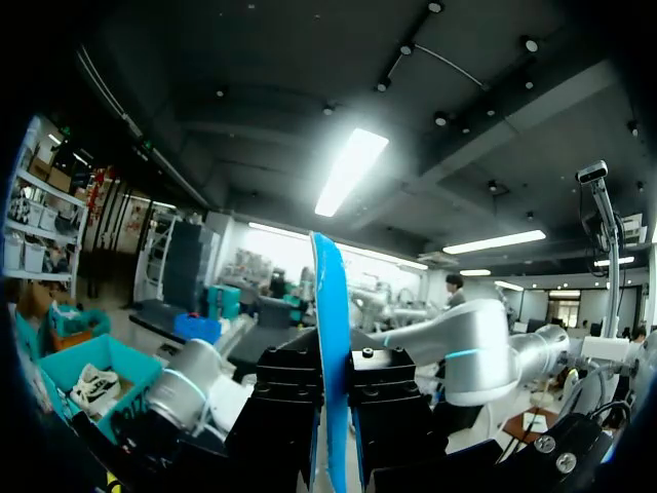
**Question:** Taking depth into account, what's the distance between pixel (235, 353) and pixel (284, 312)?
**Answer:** 1.08m

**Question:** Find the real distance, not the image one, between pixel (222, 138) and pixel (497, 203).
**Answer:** 4.44m

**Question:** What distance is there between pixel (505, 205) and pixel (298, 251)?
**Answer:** 4.25m

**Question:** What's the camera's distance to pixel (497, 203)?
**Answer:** 2.62m

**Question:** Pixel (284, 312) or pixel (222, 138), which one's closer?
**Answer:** pixel (284, 312)

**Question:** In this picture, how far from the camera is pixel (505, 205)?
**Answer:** 2.56m

